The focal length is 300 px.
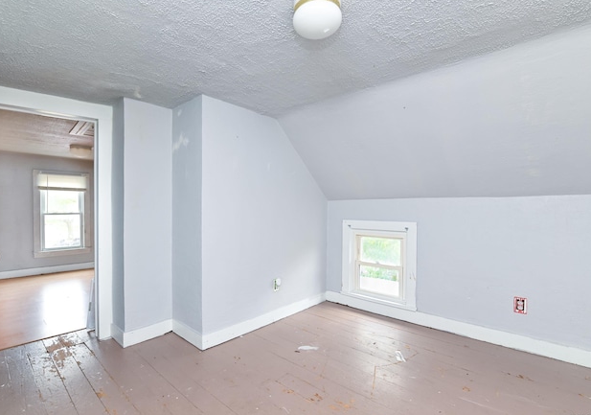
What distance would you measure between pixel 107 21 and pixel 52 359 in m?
2.54

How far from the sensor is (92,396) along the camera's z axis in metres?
1.90

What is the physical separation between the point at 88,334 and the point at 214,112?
2.44 metres

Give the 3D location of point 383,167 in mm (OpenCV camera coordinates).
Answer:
(890, -405, 2993)

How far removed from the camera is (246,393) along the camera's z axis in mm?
1931

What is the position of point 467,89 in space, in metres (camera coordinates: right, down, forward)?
(1.22, -0.83, 2.10)

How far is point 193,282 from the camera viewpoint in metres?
2.63

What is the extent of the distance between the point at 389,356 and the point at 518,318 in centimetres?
119

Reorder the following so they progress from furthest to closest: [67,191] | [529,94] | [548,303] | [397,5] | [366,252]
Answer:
[67,191] → [366,252] → [548,303] → [529,94] → [397,5]

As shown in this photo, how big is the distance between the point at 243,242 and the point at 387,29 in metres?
2.06

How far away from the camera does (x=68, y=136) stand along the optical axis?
409cm

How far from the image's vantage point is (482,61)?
193 cm

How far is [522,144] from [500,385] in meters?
1.73

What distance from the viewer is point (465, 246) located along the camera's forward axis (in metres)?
2.84

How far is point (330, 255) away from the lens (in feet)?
12.7

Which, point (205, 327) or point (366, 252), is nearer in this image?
point (205, 327)

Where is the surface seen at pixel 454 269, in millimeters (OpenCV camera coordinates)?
(1556, 610, 2896)

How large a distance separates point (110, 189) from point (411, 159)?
286 centimetres

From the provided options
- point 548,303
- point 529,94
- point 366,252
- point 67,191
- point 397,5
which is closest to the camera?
point 397,5

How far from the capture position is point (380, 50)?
185 cm

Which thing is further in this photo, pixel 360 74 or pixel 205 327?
pixel 205 327

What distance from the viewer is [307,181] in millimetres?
3621

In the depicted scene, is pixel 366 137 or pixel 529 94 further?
pixel 366 137
